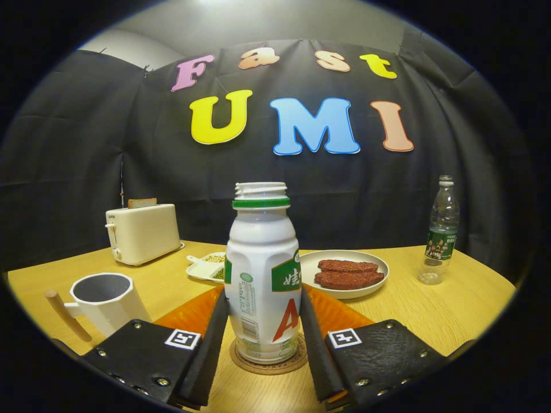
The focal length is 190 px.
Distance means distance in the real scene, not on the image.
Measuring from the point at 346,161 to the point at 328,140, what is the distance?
0.10 m

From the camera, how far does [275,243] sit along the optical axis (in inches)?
4.02

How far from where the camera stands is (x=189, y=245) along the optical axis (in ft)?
1.89

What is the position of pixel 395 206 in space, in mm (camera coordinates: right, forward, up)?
(442, 595, 3)

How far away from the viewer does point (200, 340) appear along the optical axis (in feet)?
0.19

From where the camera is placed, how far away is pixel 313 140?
624 millimetres

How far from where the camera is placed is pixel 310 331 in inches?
3.17

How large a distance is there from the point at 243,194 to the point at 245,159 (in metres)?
0.60

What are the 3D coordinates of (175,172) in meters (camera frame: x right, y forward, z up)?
(-0.431, 0.724, 0.172)

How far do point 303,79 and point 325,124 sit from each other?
264 mm

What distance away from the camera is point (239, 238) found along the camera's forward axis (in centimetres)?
10.3

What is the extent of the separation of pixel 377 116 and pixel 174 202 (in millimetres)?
937

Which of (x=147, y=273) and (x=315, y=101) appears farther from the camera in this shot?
(x=315, y=101)

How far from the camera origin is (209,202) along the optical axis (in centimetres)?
71.0

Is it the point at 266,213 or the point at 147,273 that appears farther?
the point at 147,273

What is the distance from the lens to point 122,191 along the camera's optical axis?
777 millimetres

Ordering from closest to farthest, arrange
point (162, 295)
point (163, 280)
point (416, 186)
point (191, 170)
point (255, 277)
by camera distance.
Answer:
1. point (255, 277)
2. point (162, 295)
3. point (163, 280)
4. point (416, 186)
5. point (191, 170)

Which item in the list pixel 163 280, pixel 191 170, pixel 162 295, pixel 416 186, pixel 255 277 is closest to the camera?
pixel 255 277

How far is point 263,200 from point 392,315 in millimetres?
261

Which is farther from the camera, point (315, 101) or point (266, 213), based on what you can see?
point (315, 101)

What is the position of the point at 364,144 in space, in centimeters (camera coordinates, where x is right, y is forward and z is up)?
(32.2, 59.5, 25.7)

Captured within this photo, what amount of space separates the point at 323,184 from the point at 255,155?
0.27 metres

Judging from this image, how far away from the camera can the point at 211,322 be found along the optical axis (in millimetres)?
80
